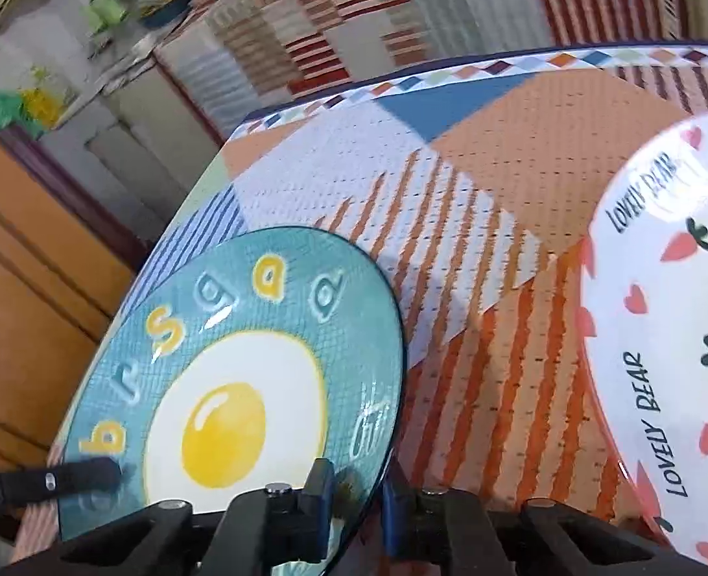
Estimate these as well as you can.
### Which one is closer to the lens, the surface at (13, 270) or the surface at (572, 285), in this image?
surface at (572, 285)

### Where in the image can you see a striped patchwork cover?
(378, 23)

